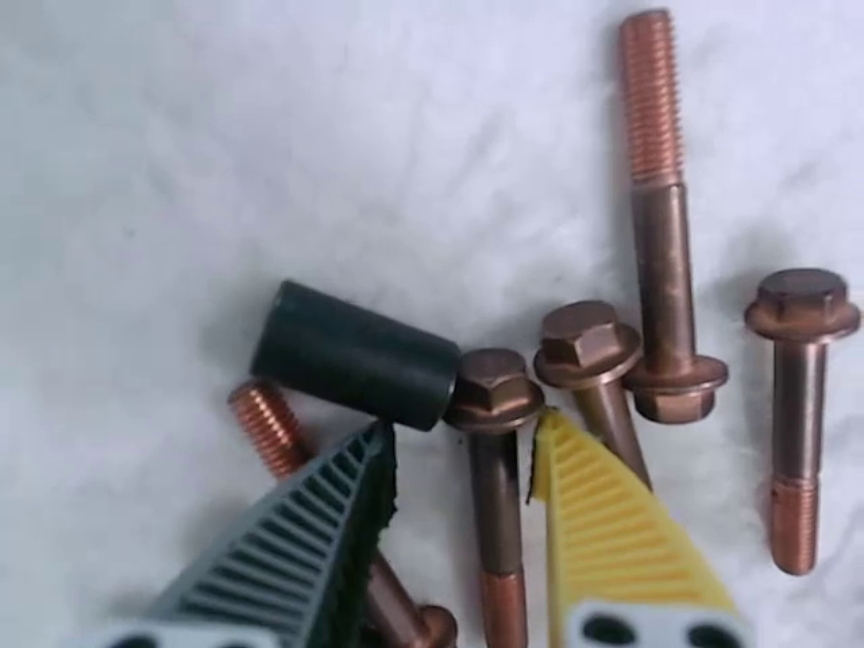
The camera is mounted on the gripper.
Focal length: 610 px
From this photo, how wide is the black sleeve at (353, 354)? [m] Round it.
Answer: 0.02m
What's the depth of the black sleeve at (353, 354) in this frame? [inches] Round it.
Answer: The camera is 4in from the black sleeve at (353, 354).
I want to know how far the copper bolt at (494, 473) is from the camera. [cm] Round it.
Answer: 13cm from the camera.
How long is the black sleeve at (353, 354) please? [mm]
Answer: 36mm.
